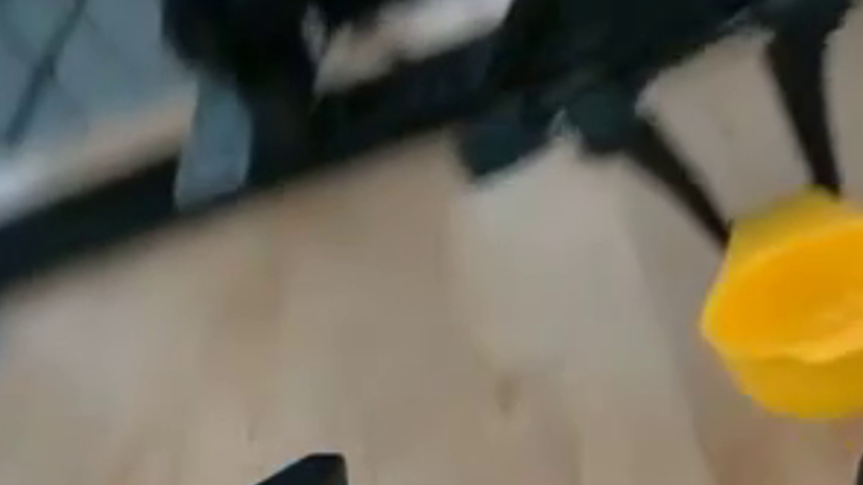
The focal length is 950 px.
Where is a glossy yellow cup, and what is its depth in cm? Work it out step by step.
Position in the image: (820, 319)
Edges: (793, 414), (858, 208)
Apparent span = sqrt((858 - 793)^2 + (414 - 208)^2) = 216 px
Physical span ≈ 6.8 cm
Distance = focal length * physical span / apparent span = 950 * 6.8 / 216 = 29.9 cm
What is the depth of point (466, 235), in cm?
50.7
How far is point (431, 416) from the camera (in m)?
0.429
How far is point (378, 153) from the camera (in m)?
0.585
